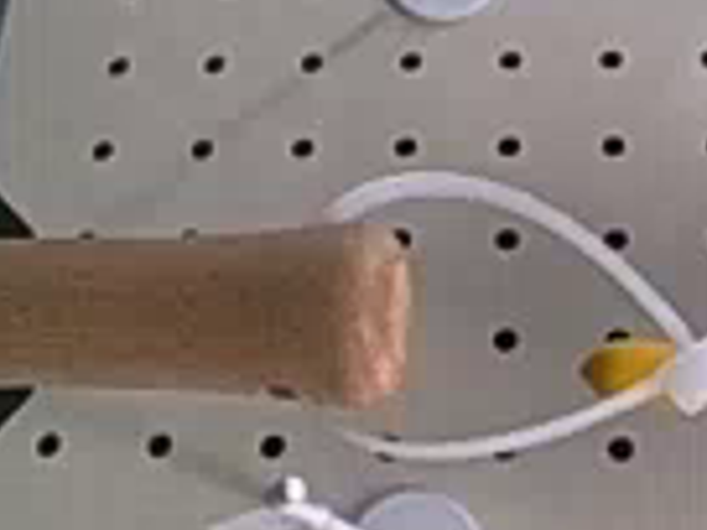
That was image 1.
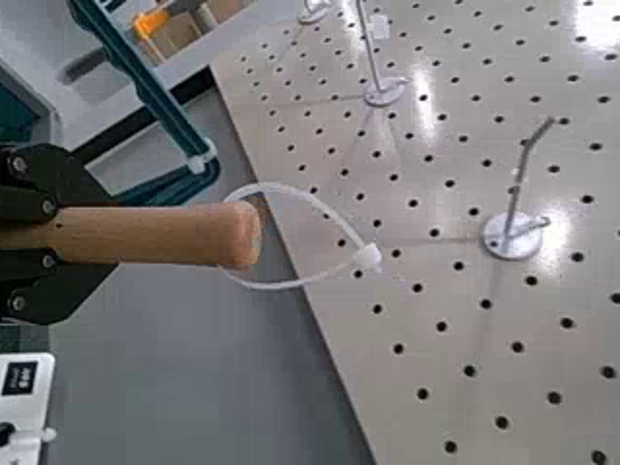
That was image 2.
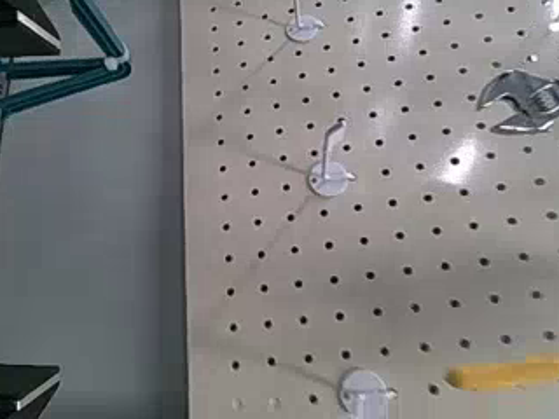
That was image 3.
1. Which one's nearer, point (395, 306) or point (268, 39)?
Point (395, 306) is the nearer one.
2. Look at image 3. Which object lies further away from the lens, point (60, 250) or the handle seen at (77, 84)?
It would be point (60, 250).
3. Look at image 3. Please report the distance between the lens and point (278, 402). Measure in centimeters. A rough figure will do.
It's 29 centimetres away.
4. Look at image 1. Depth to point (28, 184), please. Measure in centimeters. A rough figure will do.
It's about 33 centimetres away.
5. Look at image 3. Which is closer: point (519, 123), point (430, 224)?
That's point (519, 123).
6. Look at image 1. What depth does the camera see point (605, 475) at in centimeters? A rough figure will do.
Maybe 27 centimetres.
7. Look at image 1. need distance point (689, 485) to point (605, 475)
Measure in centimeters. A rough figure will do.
2 centimetres
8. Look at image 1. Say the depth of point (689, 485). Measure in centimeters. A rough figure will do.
I'd say 26 centimetres.
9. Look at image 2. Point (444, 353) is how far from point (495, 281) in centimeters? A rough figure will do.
It's about 5 centimetres.
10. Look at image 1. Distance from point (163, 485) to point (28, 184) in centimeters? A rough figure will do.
Around 10 centimetres.
